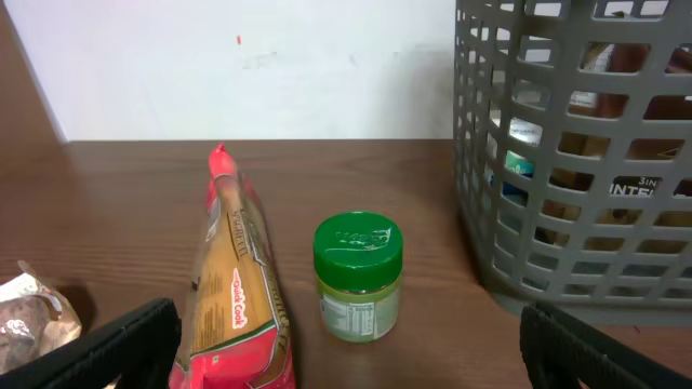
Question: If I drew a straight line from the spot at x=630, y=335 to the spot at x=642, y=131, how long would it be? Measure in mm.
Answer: 184

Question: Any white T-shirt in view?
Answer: No

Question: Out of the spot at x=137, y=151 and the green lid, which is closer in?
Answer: green lid

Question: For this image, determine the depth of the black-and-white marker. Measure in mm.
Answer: Not visible

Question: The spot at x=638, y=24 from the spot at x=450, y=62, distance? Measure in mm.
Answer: 420

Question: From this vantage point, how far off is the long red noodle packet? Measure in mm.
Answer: 265

